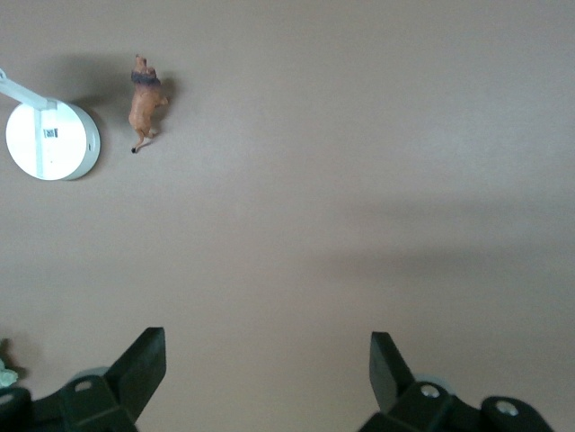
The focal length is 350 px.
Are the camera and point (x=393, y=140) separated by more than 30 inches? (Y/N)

N.

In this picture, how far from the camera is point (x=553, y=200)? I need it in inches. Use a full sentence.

Seen from the camera, point (x=553, y=200) lies at a depth of 21 inches.

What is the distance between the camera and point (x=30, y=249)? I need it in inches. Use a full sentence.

The camera is separated from point (x=30, y=249) by 22 inches.

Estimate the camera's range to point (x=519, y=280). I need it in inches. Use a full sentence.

The camera is separated from point (x=519, y=280) by 22 inches.

